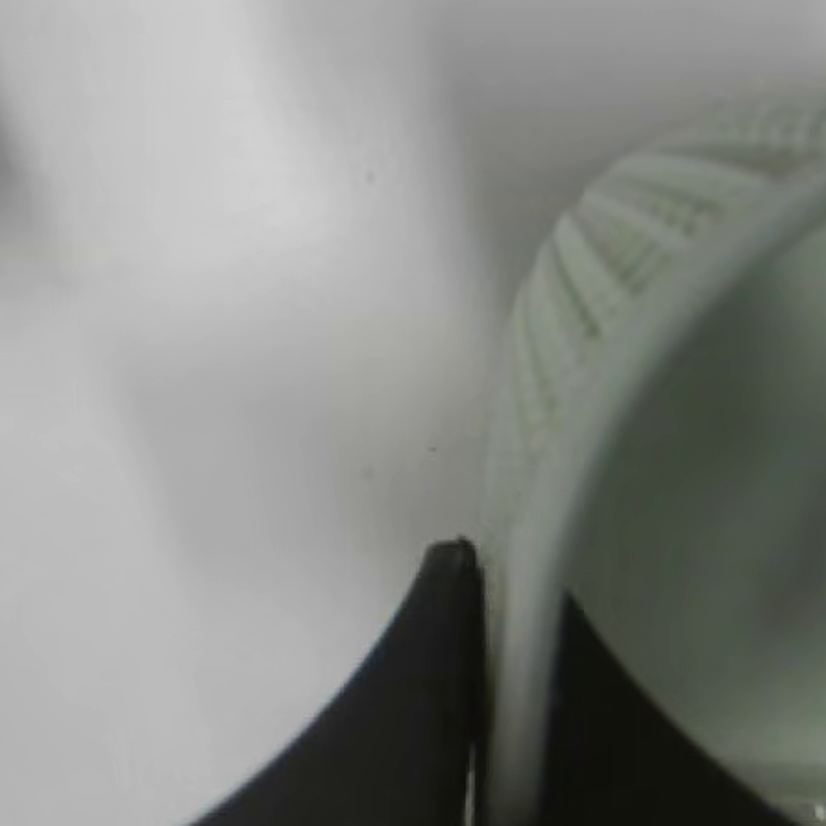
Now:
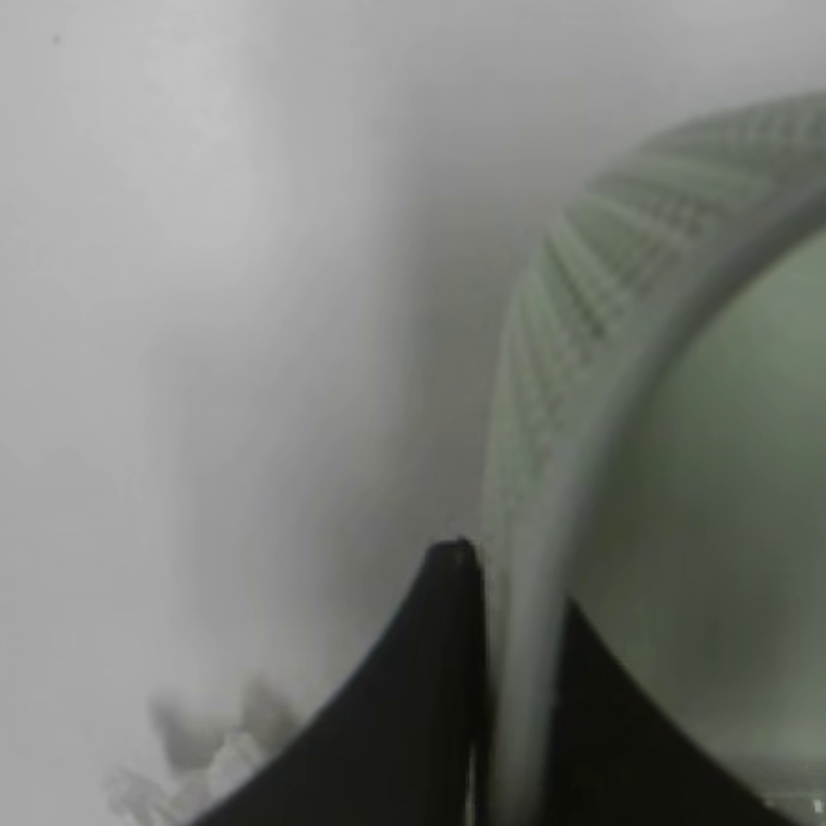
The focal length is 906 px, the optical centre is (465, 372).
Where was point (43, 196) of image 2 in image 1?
[77, 749]
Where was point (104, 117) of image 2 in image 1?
[117, 670]
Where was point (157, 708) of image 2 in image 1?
out of view
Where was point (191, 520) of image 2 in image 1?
out of view
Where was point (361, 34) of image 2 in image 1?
[357, 537]
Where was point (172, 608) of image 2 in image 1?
out of view
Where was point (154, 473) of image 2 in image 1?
out of view
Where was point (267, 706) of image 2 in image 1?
out of view
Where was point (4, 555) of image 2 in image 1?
out of view
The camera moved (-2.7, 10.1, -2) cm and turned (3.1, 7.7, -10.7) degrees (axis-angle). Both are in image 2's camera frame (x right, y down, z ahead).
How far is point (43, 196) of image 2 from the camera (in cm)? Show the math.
Same point in image 1: (77, 749)
Lens distortion: small
Corrected for the turn = (77, 749) rotated by (-3.1, -7.7, 10.7) degrees = (-165, 740)
Parallax in y = 740 - 196 = 544 px
Pixels from centre = 740 - 372 = 368 px
Depth = (focal length * move down - pixels from centre * move ahead) / parallax = (906 * 10.1 - 368 * (-2)) / 544 = (9150.6 - (-736)) / 544 = 9886.6 / 544 = 18.2 cm
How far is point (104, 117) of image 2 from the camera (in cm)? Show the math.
Same point in image 1: (117, 670)
Lens distortion: small
Corrected for the turn = (117, 670) rotated by (-3.1, -7.7, 10.7) degrees = (-99, 659)
Parallax in y = 659 - 117 = 542 px
Pixels from centre = 659 - 372 = 287 px
Depth = (focal length * move down - pixels from centre * move ahead) / parallax = (906 * 10.1 - 287 * (-2)) / 542 = (9150.6 - (-574)) / 542 = 9724.6 / 542 = 17.9 cm
